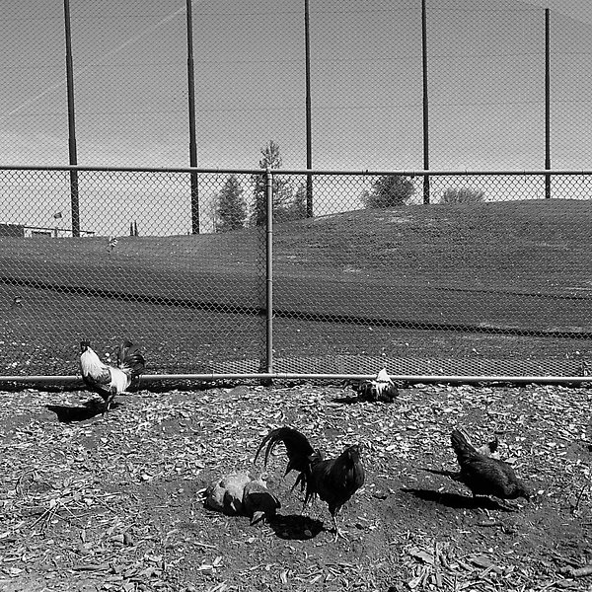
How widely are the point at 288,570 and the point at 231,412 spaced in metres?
2.16

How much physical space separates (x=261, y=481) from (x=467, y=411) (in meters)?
2.11

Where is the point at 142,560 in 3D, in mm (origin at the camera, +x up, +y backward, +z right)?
(-1444, -3377, -836)

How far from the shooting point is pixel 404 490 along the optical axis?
4094 millimetres

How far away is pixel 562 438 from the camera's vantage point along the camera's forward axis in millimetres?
4816

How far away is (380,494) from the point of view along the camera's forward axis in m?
4.04

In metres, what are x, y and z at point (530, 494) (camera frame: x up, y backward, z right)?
(-1.26, -3.94, 1.49)

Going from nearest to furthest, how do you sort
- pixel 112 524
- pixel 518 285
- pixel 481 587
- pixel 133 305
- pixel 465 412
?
pixel 481 587, pixel 112 524, pixel 465 412, pixel 133 305, pixel 518 285

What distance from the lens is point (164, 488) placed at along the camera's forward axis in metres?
4.18

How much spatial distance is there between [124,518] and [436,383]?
3344 millimetres

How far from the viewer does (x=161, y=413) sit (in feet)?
17.5

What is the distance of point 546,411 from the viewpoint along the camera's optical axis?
5293mm

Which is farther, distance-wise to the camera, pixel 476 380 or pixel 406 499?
pixel 476 380

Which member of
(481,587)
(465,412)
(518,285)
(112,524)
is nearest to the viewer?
(481,587)

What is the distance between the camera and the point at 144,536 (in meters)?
3.61

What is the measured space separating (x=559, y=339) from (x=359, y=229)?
47.8 ft

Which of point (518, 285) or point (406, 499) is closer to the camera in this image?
point (406, 499)

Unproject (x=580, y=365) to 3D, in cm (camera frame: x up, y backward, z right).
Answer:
(-77, -686, 315)

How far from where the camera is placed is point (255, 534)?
3.61 meters

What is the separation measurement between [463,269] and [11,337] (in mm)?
13097

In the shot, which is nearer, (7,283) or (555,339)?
(555,339)

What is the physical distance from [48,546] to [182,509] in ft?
2.59

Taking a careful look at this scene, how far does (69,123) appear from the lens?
20.0 m
